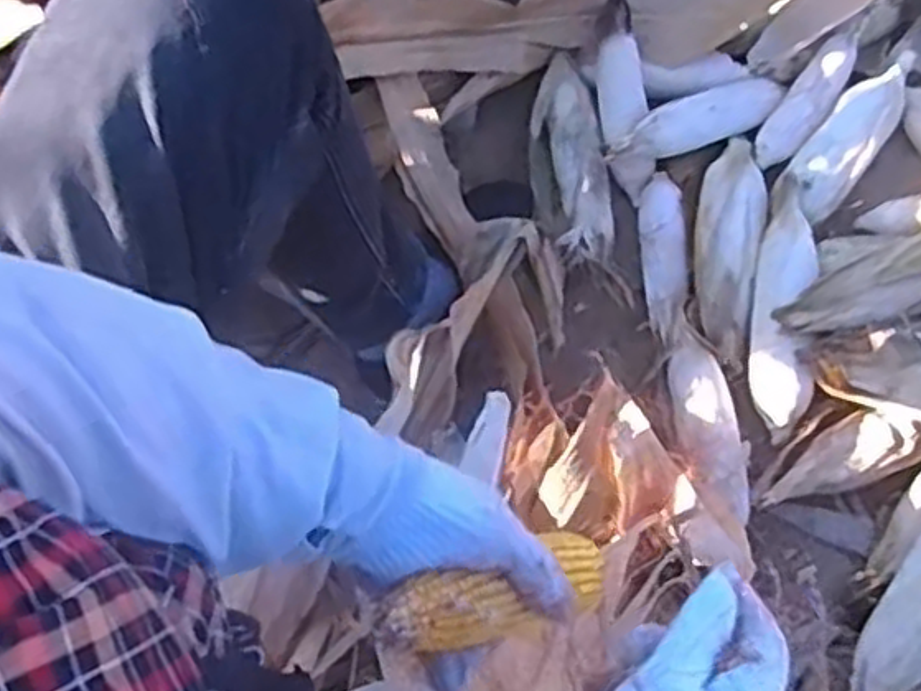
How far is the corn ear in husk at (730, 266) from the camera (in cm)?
94.5
